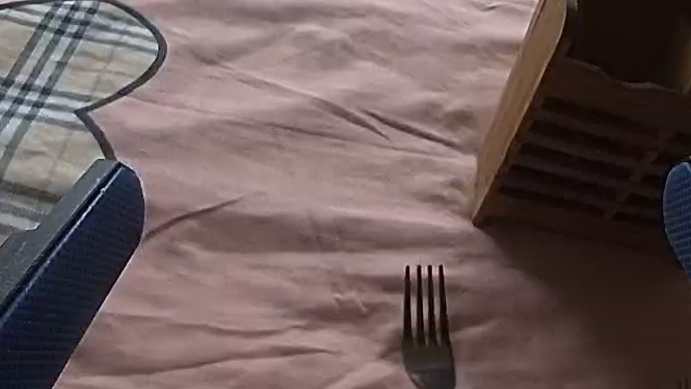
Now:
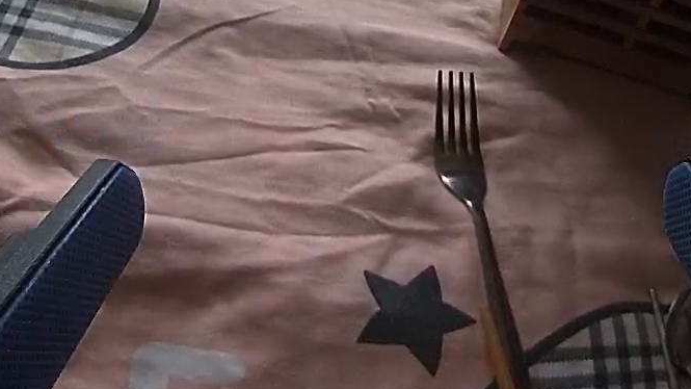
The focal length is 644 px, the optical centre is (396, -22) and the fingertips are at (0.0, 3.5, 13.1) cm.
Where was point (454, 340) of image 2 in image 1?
out of view
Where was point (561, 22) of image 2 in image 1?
[537, 199]
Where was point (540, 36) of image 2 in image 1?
[516, 212]
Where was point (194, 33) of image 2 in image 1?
[156, 228]
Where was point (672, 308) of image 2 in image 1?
out of view
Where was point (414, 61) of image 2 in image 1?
[383, 248]
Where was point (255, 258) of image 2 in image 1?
out of view
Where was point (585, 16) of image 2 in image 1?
[562, 193]
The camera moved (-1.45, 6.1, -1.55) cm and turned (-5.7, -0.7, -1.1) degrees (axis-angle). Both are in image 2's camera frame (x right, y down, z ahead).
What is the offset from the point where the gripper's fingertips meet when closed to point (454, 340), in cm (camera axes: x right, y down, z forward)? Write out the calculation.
Match in image 1: out of view, so can't triangulate
Depth ≈ 21.2 cm
Right of the camera ≈ 2.2 cm
Down from the camera ≈ 13.5 cm
Offset = (right, down, depth) − fingertips = (2.2, 13.5, 21.2) − (0.0, 3.5, 13.1) = (2.2, 10.0, 8.1) cm
Between the fingers? no
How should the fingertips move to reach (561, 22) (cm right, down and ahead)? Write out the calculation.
Match in image 1: (537, 199)
Lens distortion: too large to triangulate
Depth ≈ 34.2 cm
Right of the camera ≈ 9.0 cm
Down from the camera ≈ 2.4 cm
Offset = (right, down, depth) − fingertips = (9.0, 2.4, 34.2) − (0.0, 3.5, 13.1) = (9.0, -1.1, 21.1) cm
Between the fingers? no
